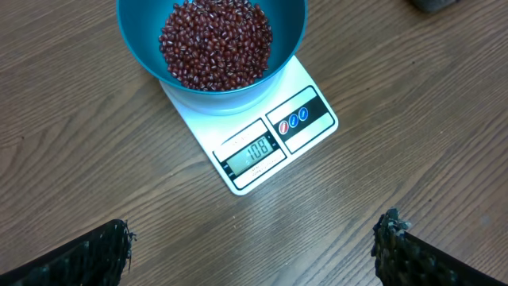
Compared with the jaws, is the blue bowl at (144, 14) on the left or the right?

left

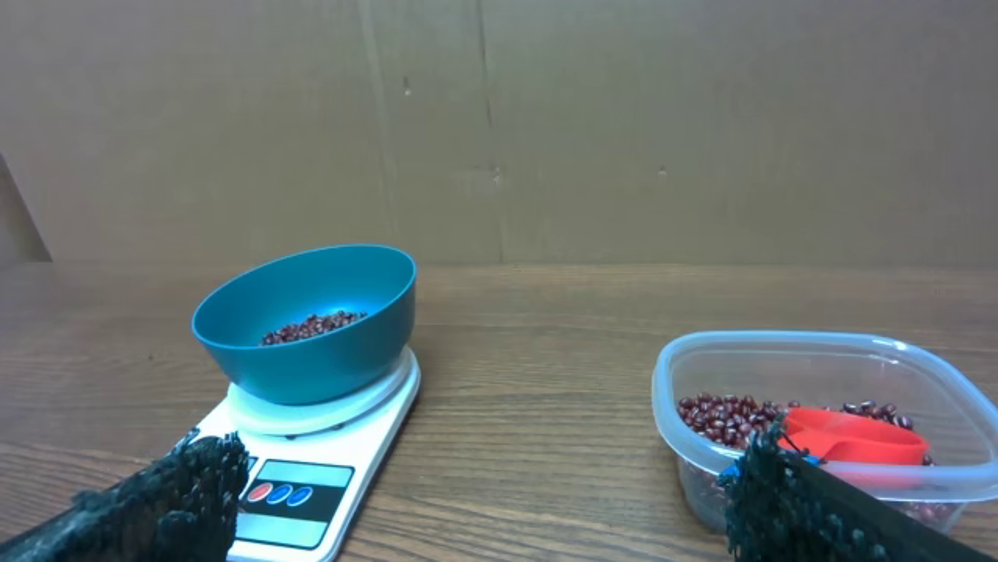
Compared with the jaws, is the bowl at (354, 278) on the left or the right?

left

